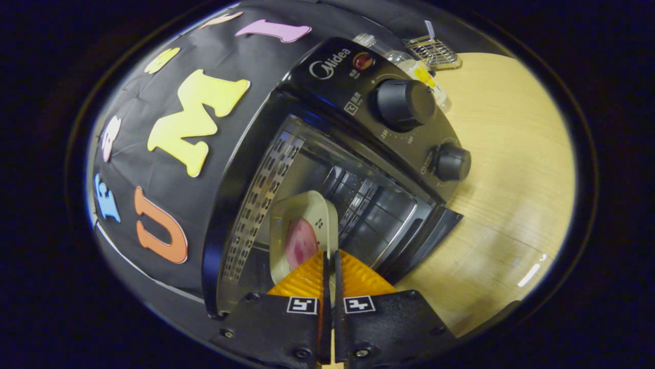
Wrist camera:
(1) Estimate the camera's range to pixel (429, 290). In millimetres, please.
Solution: roughly 117 mm
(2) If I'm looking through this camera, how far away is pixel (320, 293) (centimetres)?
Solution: roughly 7.4 cm
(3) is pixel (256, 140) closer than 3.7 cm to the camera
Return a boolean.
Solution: false
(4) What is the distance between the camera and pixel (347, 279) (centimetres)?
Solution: roughly 9.0 cm
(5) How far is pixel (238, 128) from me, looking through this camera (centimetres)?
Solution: roughly 35.8 cm
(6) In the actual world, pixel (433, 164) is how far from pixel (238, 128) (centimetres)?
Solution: roughly 43.6 cm
